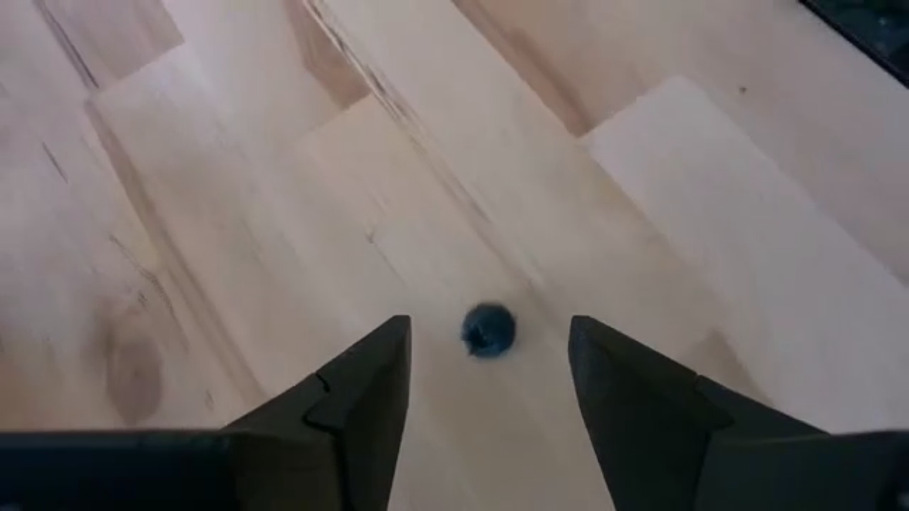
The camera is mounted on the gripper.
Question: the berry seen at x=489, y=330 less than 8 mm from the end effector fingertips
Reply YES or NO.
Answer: NO

